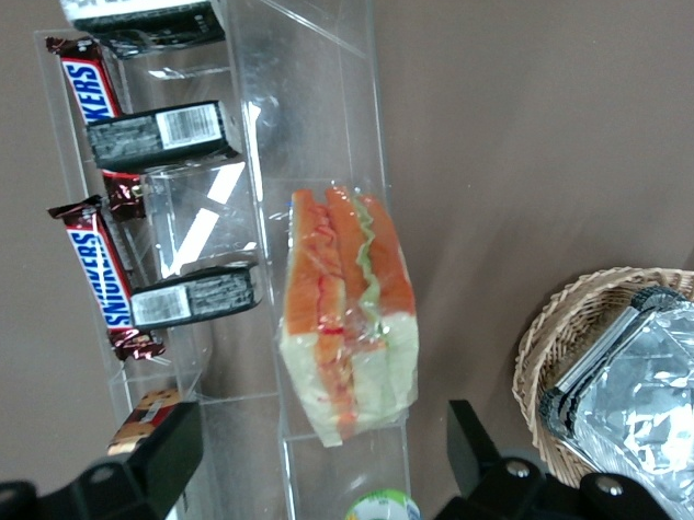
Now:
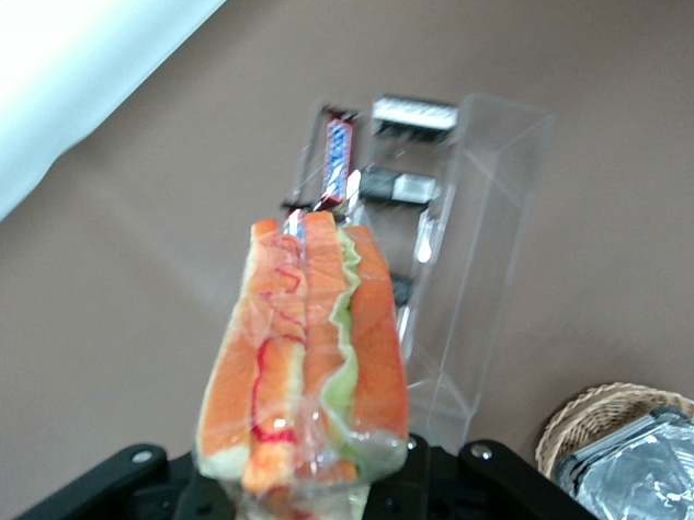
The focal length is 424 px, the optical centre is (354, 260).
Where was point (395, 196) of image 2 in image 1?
[166, 146]
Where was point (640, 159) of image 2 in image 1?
out of view
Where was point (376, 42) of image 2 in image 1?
out of view
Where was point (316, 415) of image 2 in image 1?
moved
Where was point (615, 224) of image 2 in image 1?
[524, 74]
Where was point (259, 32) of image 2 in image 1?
out of view
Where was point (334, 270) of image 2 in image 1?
moved
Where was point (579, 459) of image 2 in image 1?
[565, 390]
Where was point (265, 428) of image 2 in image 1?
moved
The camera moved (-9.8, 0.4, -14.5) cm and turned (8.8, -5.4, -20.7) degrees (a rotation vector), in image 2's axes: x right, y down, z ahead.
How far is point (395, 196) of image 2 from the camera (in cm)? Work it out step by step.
In image 1: (166, 146)
Lens distortion: small
With the camera's turn undone = (166, 146) rotated by (-8.8, 5.4, 20.7) degrees = (254, 167)
Shift in x = 254 - 395 = -141 px
Pixels from centre = 254 - 354 = -100 px
Depth = (focal length × move right - pixels from centre × move ahead) / shift = (424 × (-9.8) - (-100) × (-14.5)) / (-141) = (-4155.2 - 1450) / (-141) = -5605.2 / (-141) = 39.8 cm
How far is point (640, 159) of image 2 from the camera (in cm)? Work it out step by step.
In image 1: out of view, so can't triangulate
Estimated depth ≈ 52.1 cm
